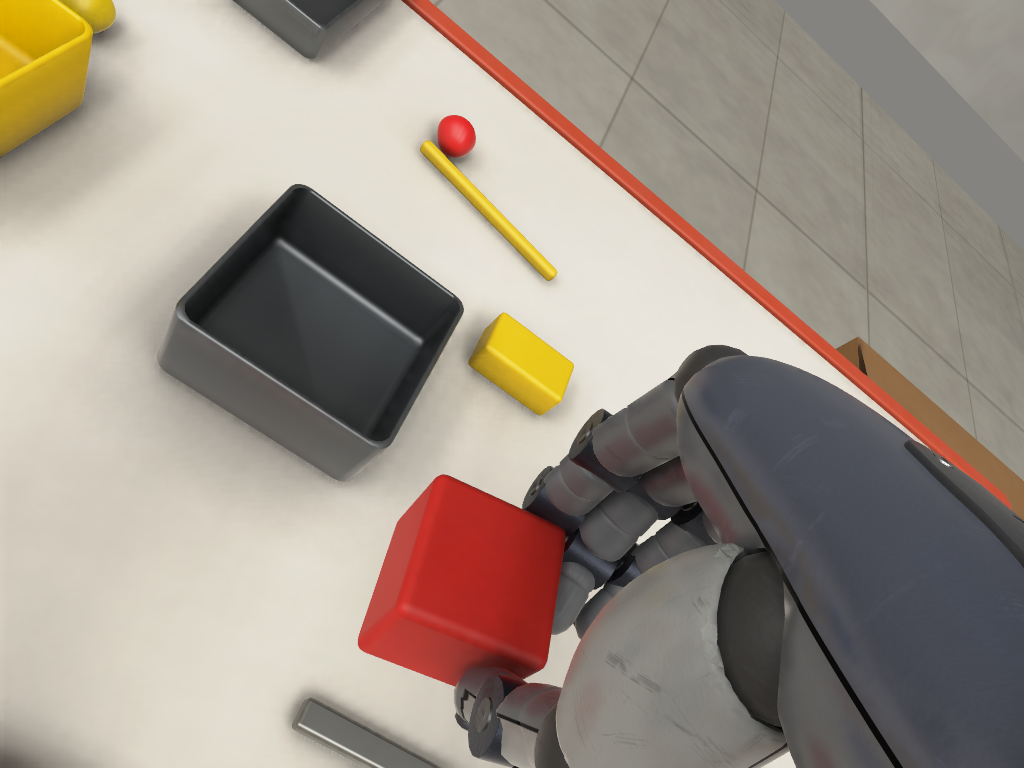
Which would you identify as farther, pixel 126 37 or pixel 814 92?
pixel 814 92

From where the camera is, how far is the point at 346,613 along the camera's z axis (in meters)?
0.303

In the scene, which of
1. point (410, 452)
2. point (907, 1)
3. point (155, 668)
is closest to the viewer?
point (155, 668)

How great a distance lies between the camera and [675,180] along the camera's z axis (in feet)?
7.470

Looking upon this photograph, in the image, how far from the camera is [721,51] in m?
2.993

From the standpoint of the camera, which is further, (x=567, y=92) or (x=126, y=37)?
(x=567, y=92)

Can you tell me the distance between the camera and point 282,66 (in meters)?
0.427

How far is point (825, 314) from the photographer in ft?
7.993

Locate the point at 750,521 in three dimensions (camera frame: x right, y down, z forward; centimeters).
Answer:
(3.3, 1.9, 10.0)

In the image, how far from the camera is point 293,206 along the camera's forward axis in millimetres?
344

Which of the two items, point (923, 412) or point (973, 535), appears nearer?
point (973, 535)

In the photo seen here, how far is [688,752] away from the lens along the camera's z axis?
0.314 feet

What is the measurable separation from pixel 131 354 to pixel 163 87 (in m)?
0.160

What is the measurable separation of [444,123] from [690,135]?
2236 millimetres

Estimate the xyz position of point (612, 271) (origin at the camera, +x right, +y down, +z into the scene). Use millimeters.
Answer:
(73, -81, 518)

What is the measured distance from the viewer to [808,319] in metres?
2.352

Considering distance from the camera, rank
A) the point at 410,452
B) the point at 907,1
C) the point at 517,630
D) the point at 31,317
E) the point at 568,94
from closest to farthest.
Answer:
the point at 517,630, the point at 31,317, the point at 410,452, the point at 568,94, the point at 907,1

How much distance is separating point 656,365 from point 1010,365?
11.380 ft

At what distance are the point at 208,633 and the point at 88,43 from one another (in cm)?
25.4

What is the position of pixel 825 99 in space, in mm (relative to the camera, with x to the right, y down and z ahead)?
(1518, -1377, 3463)

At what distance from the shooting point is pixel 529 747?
13.4 centimetres

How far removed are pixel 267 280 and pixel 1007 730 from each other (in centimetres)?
34.0

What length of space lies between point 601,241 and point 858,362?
3.925 ft
